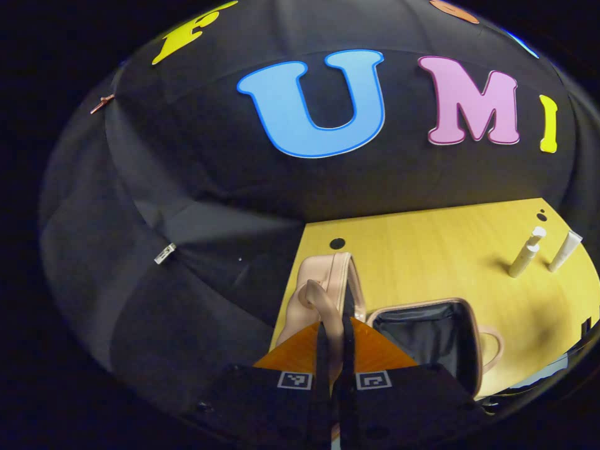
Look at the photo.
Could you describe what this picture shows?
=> A gripper with orange fingers is holding part of an open pink case with a dark lining on a light wooden table, with two white containers nearby and colourful letters on a black cloth behind.
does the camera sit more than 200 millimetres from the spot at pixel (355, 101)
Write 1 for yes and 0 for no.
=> 1
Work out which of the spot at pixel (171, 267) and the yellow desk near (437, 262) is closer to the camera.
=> yellow desk near (437, 262)
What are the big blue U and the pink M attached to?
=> They are on the black cloth behind the table.
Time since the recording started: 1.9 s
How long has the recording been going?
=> 1.9 s
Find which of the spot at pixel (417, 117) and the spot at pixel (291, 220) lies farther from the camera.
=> spot at pixel (291, 220)
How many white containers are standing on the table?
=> Two
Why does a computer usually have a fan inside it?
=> The fan moves air over the parts to keep them from overheating.
